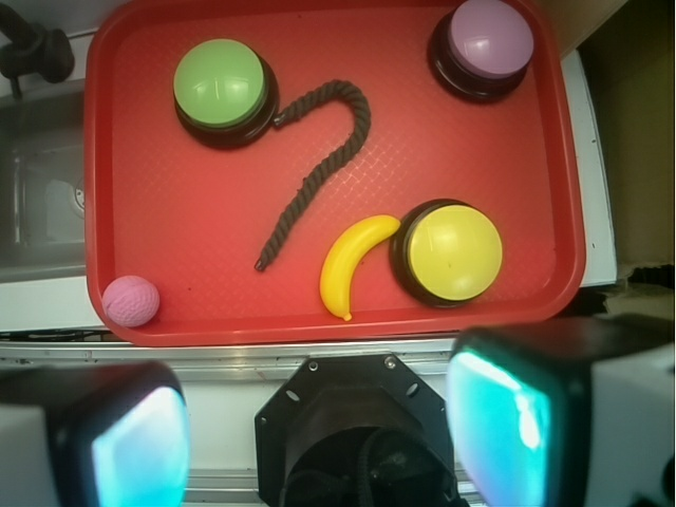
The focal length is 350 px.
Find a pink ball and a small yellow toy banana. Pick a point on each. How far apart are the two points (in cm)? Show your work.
Pink ball: pixel (130, 300), depth: about 25.0 cm
Small yellow toy banana: pixel (351, 265), depth: about 26.9 cm
Offset across the image: about 16.4 cm
Depth offset = 26.9 - 25.0 = 1.9 cm
Straight-line distance = sqrt(offset across the image^2 + depth offset^2) = sqrt(16.4^2 + 1.9^2) = 16.5 cm
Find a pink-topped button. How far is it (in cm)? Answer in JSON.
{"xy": [487, 44], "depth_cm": 26.6}
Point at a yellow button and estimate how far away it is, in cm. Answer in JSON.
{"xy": [452, 251], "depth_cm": 25.4}
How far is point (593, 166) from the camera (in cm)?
30.0
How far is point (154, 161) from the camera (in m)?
0.286
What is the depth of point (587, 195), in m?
0.299
